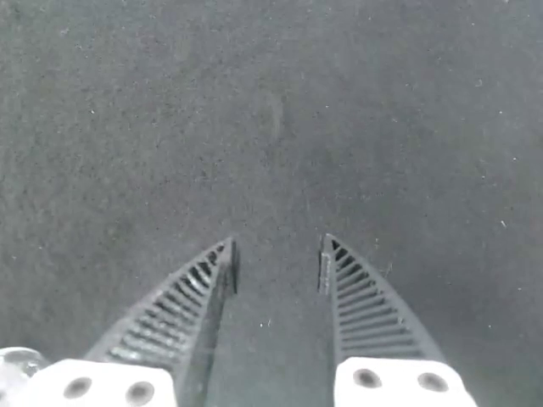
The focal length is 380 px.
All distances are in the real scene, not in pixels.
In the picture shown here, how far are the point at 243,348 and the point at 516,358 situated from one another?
0.458 ft

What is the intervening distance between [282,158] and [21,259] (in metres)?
0.15

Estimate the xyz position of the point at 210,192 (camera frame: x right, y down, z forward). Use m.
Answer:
(-0.031, -0.004, 0.215)

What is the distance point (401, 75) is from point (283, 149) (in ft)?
0.28

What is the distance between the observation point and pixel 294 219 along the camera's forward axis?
0.696ft

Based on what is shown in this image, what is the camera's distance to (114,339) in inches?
3.52

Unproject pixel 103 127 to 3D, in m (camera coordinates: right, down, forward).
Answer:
(-0.094, -0.042, 0.223)

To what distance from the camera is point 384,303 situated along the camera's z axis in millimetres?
100

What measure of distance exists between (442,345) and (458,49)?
0.17 meters

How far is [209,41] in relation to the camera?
0.24 metres

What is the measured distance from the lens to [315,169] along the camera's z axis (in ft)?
0.72

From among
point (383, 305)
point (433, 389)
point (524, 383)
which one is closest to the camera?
point (433, 389)

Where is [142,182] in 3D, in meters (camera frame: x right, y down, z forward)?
(-0.069, -0.009, 0.216)

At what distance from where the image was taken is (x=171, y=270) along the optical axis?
20.6 cm

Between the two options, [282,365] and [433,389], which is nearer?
[433,389]

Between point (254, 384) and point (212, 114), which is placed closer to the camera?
point (254, 384)

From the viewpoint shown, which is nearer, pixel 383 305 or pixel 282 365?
pixel 383 305

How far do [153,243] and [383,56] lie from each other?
0.17 metres

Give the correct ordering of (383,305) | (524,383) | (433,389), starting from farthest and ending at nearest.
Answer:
(524,383) → (383,305) → (433,389)

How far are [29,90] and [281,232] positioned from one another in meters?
0.17

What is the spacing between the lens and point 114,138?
222mm

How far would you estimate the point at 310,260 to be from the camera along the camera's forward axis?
0.21 metres

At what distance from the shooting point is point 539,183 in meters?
0.22
